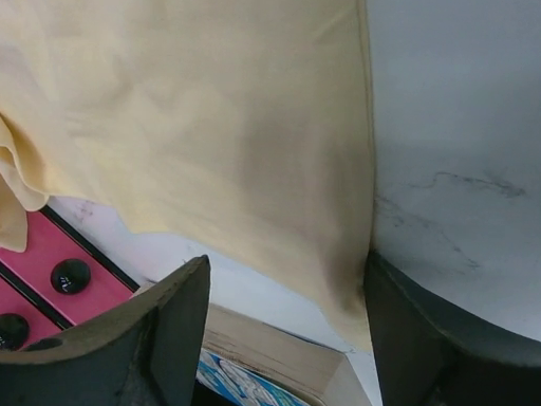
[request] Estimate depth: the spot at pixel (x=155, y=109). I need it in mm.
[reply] 165
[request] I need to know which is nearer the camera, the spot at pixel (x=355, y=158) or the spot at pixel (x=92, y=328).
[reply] spot at pixel (x=92, y=328)
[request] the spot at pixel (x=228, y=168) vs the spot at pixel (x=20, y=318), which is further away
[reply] spot at pixel (x=20, y=318)
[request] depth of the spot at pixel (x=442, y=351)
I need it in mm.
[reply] 69
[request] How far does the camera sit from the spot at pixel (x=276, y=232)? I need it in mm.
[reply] 167
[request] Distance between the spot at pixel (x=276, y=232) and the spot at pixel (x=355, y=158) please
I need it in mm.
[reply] 59
